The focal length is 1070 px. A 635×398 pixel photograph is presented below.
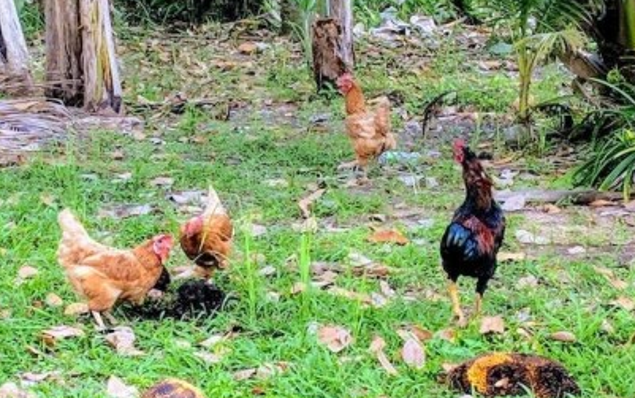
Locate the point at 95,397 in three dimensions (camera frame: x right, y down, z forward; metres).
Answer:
(-0.61, 0.54, 2.97)

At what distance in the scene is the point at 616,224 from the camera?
4.77 m

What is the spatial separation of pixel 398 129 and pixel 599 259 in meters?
2.56

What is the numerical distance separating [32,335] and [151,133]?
10.2 ft

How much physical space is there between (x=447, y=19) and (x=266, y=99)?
374cm

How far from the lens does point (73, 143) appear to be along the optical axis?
19.6 ft

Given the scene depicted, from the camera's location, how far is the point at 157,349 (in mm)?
3332

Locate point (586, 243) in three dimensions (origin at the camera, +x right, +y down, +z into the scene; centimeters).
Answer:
(113, 19, 450)

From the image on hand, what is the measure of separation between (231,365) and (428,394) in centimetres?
60

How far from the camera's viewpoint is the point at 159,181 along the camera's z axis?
5339mm

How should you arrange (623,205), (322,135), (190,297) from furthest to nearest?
(322,135), (623,205), (190,297)

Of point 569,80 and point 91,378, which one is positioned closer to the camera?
point 91,378

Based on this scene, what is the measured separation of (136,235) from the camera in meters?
4.47

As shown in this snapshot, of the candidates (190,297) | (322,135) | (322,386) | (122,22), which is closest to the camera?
(322,386)

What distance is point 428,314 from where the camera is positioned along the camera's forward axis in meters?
3.64

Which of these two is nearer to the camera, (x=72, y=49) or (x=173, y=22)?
(x=72, y=49)

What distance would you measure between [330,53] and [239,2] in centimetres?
300

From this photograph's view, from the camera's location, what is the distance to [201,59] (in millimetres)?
8611

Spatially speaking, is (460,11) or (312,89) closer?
(312,89)

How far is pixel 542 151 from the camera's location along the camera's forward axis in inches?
235

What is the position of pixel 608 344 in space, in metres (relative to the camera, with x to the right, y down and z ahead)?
(0.92, 0.46, 3.39)

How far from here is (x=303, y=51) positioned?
8642 millimetres

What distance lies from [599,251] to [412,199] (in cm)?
104
